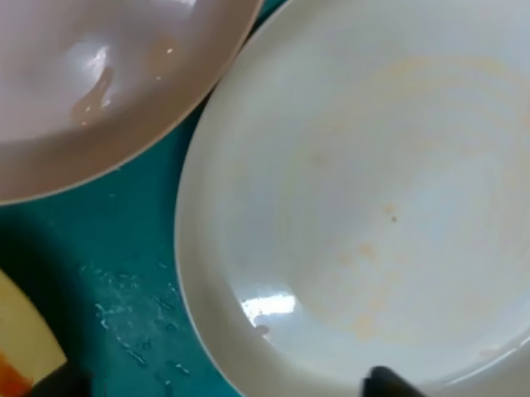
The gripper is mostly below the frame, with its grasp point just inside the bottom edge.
Input: Lateral offset direction of the smeared white plate located at 377,251 relative to the TCP: left or right?
Output: right
Input: Is the tray located at 82,242 found on the right side of the jaws from the camera's view? Write 1 for yes and 0 for no.
Output: 0
Input: Range to the smeared white plate located at 377,251 in centimeters? No need to be exact.
Output: 19 centimetres
Input: Would the hand remain short of the tray located at 82,242 following a 4 centimetres forward move along its axis? Write 1 for yes and 0 for no.
Output: 1
